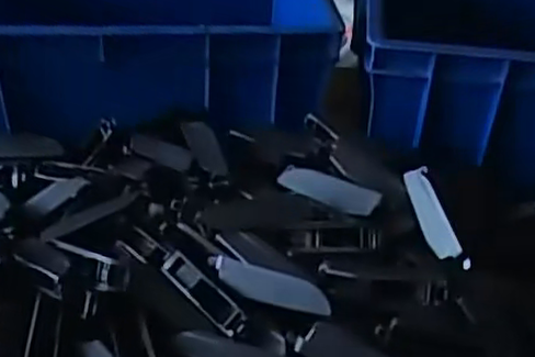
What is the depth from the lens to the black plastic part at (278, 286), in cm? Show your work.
Edge pixels: (217, 272), (330, 306)
True span across the view ~ 6.4 cm
Apparent span = sqrt((330 - 217)**2 + (306 - 272)**2) = 118 px
Focal length ~ 730 px
Distance from the camera = focal length * true span / apparent span = 730 * 6.4 / 118 = 39.6 cm
